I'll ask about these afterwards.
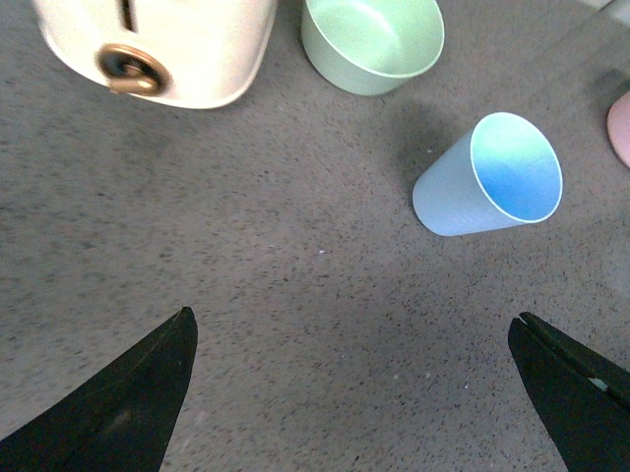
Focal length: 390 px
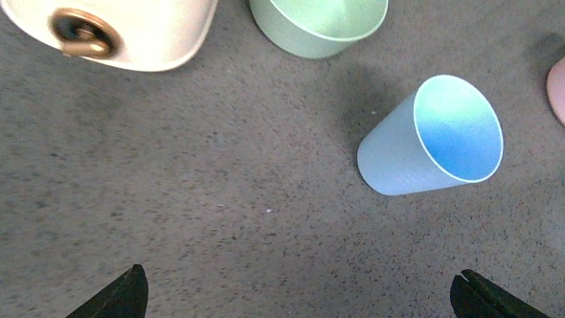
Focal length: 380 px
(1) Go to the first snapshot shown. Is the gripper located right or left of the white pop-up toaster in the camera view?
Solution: right
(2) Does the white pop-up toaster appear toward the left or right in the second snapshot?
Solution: left
